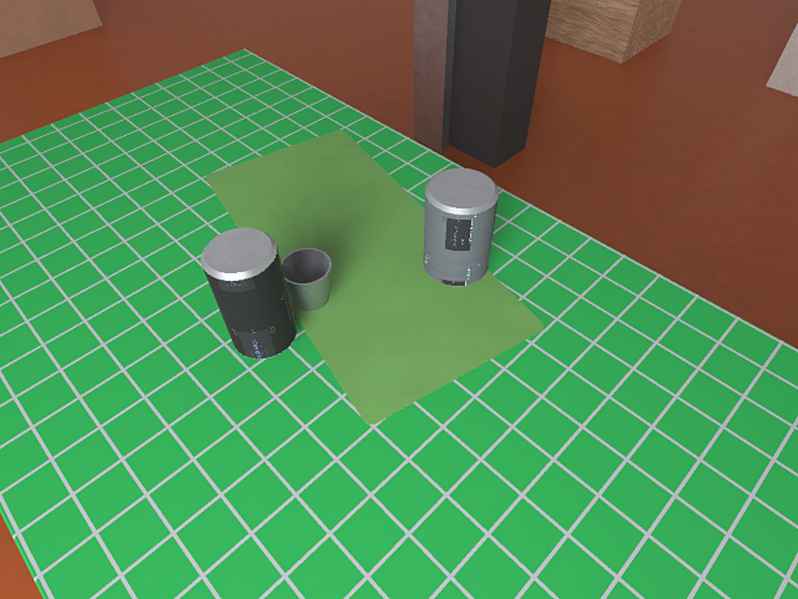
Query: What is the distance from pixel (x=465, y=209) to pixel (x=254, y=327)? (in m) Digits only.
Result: 0.229
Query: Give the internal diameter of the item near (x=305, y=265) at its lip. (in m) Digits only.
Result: 0.050
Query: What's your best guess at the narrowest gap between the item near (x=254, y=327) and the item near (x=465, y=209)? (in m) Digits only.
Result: 0.156
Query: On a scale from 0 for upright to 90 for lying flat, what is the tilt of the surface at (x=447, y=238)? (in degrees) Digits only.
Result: 0
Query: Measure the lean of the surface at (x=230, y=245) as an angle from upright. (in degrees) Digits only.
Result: 90
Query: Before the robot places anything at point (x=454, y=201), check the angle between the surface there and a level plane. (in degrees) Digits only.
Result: 1
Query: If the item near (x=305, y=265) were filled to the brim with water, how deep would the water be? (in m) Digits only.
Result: 0.046
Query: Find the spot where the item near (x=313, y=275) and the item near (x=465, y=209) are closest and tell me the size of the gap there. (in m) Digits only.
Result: 0.104
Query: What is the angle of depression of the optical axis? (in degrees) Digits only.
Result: 49
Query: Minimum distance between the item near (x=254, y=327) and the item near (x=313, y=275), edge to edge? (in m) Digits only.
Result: 0.007
